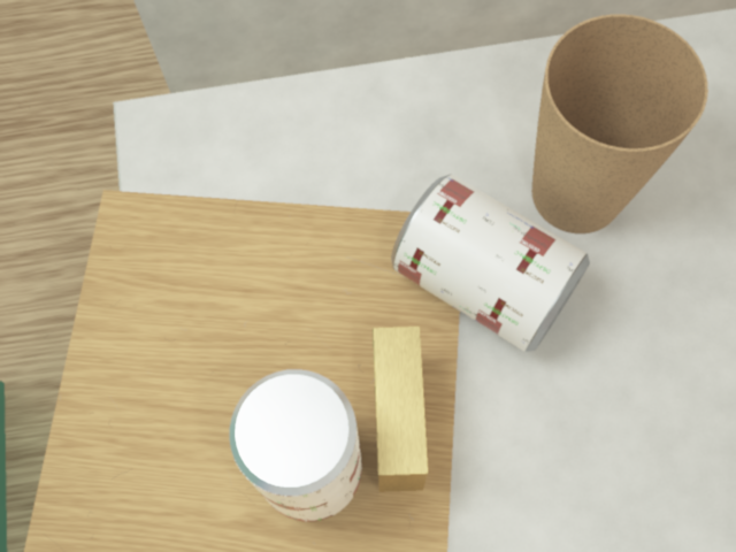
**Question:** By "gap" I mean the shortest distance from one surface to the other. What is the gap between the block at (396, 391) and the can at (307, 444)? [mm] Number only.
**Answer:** 10

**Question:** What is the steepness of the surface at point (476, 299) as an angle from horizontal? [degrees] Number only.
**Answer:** 63

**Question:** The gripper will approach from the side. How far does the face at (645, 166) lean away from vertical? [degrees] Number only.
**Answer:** 5

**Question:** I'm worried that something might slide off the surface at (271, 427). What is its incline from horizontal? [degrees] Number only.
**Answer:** 0

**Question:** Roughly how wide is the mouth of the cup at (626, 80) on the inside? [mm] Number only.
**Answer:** 90

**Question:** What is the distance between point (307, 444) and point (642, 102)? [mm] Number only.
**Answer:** 316

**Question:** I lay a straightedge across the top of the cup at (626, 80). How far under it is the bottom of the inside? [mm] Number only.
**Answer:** 138

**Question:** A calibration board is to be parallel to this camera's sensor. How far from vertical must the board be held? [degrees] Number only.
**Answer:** 68

